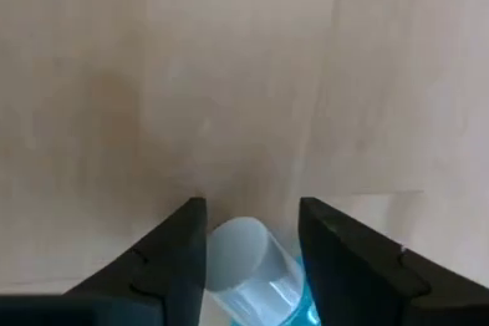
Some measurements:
Give the up/down error between the gripper's forward axis and the small tube located at (256, 290), measured in the wrist camera view. (Unit: metres) Answer in a sentence.
The small tube located at (256, 290) is 0.013 metres down.
What distance is the small tube located at (256, 290) from the camera at? (Unit: metres) Tell me briefly.
Depth: 0.099 metres.
